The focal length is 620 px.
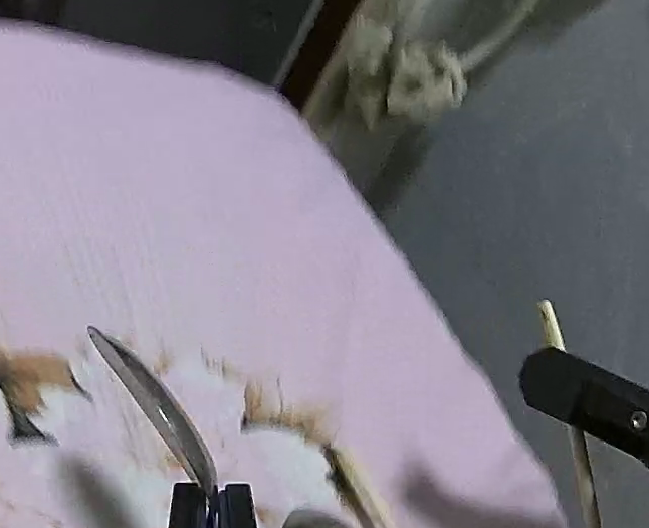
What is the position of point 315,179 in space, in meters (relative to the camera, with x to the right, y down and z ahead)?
(-0.005, -0.054, 0.394)

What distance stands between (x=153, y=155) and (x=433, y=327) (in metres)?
0.176

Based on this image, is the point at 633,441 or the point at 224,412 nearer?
the point at 633,441

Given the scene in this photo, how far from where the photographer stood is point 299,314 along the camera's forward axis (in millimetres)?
278

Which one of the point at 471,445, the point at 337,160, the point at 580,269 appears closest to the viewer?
the point at 471,445

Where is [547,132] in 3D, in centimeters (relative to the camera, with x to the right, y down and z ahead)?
(30.0, -17.9, 78.0)

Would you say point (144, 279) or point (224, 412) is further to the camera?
point (144, 279)

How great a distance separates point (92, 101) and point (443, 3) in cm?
62.7

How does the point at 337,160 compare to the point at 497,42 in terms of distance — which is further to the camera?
the point at 337,160

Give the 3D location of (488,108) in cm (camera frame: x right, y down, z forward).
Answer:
(24.1, -22.5, 85.5)

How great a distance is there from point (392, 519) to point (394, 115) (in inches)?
26.35

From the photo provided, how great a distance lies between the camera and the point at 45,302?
0.202 metres

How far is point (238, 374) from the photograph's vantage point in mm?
230

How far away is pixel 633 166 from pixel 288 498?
2.142ft

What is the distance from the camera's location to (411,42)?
0.775 m

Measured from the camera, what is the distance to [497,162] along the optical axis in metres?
0.842

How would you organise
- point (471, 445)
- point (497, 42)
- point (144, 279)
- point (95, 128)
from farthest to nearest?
point (497, 42)
point (95, 128)
point (471, 445)
point (144, 279)

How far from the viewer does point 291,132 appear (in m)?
0.436

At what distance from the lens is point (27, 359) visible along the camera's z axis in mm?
178

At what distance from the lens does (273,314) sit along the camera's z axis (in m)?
0.268

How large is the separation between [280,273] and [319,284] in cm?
2.2

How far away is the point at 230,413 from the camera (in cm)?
21.3

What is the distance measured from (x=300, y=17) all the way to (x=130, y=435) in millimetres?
1197
